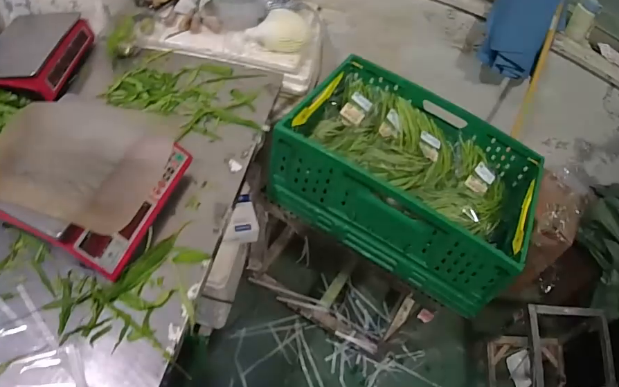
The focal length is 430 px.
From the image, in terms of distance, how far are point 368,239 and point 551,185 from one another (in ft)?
3.133

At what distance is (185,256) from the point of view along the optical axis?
0.706 meters

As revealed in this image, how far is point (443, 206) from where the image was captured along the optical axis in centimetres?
87.0

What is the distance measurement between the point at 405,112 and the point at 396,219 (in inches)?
12.74

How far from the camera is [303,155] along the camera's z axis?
0.915m

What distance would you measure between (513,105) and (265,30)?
3.173 ft

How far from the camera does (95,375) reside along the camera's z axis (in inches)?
21.65

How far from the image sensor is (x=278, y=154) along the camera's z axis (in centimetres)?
93.8

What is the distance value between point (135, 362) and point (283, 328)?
92.1 centimetres

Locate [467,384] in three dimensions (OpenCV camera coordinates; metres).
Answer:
(0.625, 0.701, 1.418)

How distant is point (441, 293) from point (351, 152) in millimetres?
387

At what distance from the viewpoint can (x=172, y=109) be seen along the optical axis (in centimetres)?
92.0

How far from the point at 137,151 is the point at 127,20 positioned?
0.601 metres

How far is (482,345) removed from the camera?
1425 mm

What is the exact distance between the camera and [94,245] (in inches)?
24.12

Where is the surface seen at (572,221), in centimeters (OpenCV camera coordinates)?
(102.4, 9.1, 141.4)

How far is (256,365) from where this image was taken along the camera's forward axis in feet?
4.409

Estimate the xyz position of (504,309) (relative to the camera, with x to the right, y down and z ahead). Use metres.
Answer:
(0.787, 0.438, 1.518)
